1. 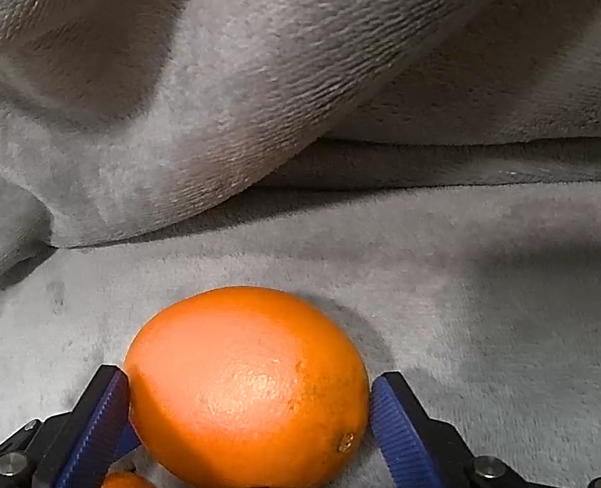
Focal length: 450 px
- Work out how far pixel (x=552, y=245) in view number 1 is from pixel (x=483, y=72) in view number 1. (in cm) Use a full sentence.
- The estimated distance from pixel (x=483, y=72) in view number 1 to pixel (x=552, y=245) in view number 1 is 6.1 cm.
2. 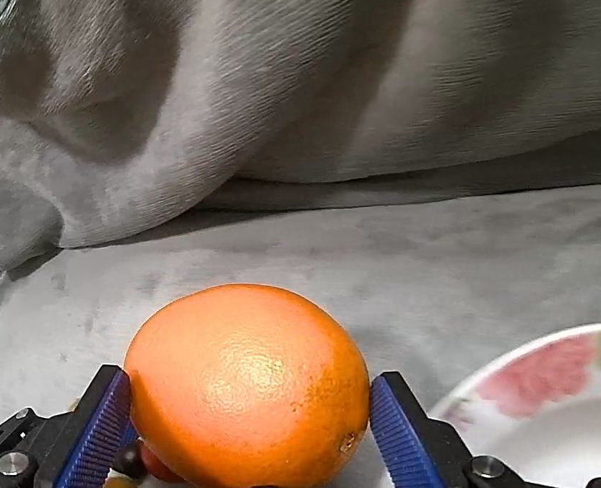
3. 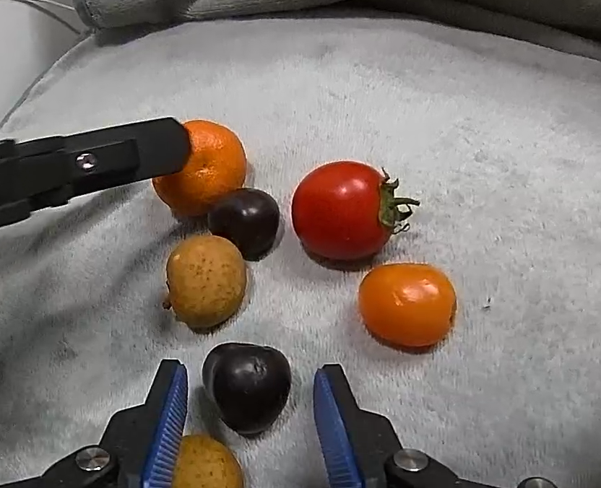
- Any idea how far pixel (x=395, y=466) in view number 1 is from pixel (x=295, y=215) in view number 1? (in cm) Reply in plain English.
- Straight-line distance, pixel (x=395, y=466) in view number 1 to pixel (x=295, y=215) in view number 1: 10.3 cm.
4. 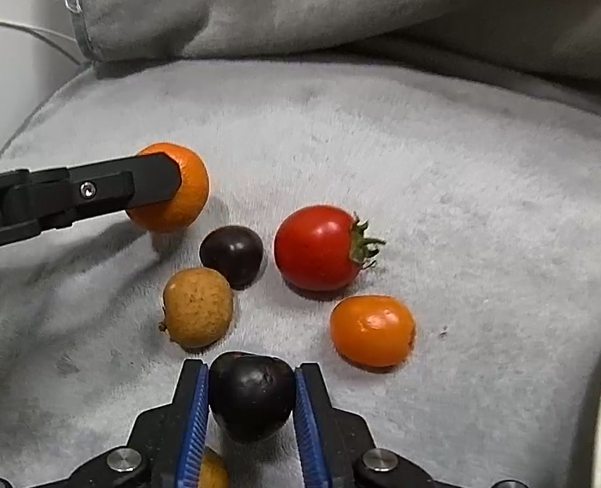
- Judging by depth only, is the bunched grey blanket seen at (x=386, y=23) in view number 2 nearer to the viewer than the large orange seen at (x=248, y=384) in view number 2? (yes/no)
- no
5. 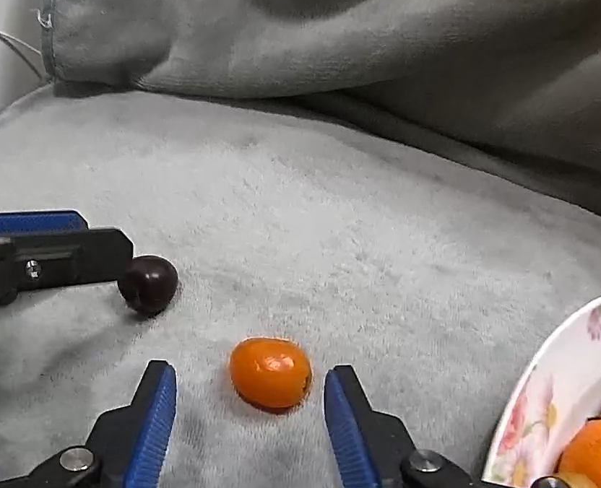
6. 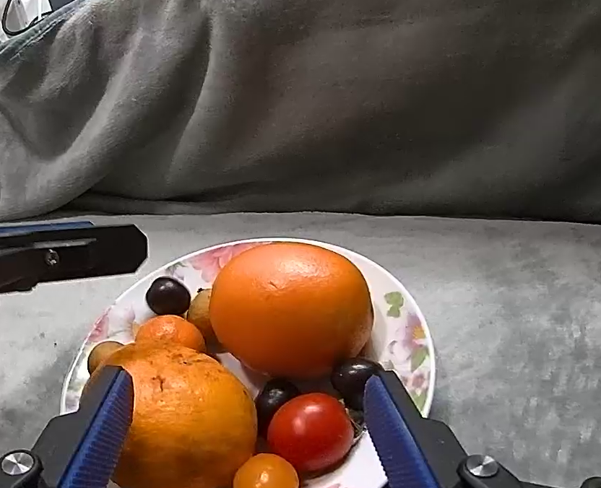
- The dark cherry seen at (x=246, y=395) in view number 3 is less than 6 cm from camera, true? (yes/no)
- no
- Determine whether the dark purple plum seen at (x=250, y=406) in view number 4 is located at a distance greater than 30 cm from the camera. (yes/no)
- no
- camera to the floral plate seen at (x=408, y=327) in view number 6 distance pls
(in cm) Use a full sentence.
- The distance between the lens and the floral plate seen at (x=408, y=327) in view number 6 is 20.3 cm.
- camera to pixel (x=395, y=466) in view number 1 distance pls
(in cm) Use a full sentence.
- The camera's distance to pixel (x=395, y=466) in view number 1 comes out to 9.7 cm.
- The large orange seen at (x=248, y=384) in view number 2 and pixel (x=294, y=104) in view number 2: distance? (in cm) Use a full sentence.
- Pixel (x=294, y=104) in view number 2 lies at a distance from the large orange seen at (x=248, y=384) in view number 2 of about 11.1 cm.
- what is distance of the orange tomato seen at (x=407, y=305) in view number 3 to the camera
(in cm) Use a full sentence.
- The estimated depth of the orange tomato seen at (x=407, y=305) in view number 3 from the camera is 11.6 cm.
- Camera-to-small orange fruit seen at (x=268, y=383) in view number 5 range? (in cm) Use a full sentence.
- The picture puts the small orange fruit seen at (x=268, y=383) in view number 5 at a depth of 13.9 cm.
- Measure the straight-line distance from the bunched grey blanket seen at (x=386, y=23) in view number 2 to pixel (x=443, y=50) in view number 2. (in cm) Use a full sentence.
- Between the bunched grey blanket seen at (x=386, y=23) in view number 2 and pixel (x=443, y=50) in view number 2, the distance is 2.0 cm.
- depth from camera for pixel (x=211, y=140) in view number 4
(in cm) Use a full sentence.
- Pixel (x=211, y=140) in view number 4 lies at roughly 23.6 cm from the camera.
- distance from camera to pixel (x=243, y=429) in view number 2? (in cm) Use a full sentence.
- The picture puts pixel (x=243, y=429) in view number 2 at a depth of 10.4 cm.
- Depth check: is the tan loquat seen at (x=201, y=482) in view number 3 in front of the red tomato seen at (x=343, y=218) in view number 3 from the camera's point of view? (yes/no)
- yes
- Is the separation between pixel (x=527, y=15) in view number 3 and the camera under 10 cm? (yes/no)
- no
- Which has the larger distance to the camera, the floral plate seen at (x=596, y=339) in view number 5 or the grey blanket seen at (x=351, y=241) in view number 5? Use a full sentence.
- Given the floral plate seen at (x=596, y=339) in view number 5 and the grey blanket seen at (x=351, y=241) in view number 5, the farther one from the lens is the grey blanket.
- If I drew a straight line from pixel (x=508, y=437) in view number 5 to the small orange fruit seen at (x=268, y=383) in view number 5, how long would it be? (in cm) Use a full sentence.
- The distance of pixel (x=508, y=437) in view number 5 from the small orange fruit seen at (x=268, y=383) in view number 5 is about 7.7 cm.
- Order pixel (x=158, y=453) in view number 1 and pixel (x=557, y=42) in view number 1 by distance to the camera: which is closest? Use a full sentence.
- Between pixel (x=158, y=453) in view number 1 and pixel (x=557, y=42) in view number 1, the lens is nearest to pixel (x=557, y=42) in view number 1.
